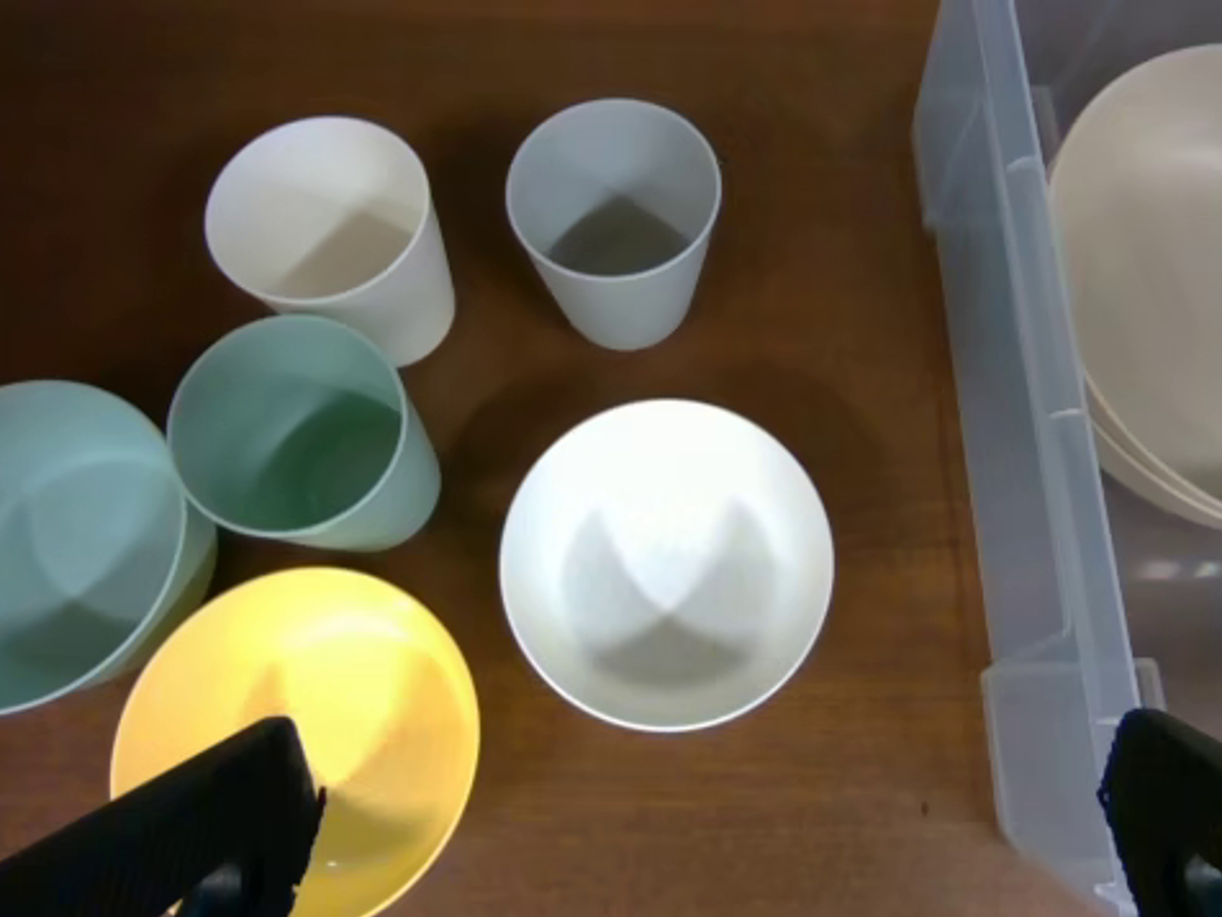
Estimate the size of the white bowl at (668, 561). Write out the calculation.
Actual size ≈ 12.2 cm
Opposite edges: (501, 566), (833, 566)
Size in pixels = 833 - 501 = 332 px
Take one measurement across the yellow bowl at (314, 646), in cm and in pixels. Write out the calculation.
Actual size ≈ 11.7 cm
Opposite edges: (172, 634), (450, 829)
Size in pixels = sqrt((450 - 172)^2 + (829 - 634)^2) = 340 px
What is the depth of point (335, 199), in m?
0.335
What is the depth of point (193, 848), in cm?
7.4
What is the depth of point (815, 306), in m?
0.383
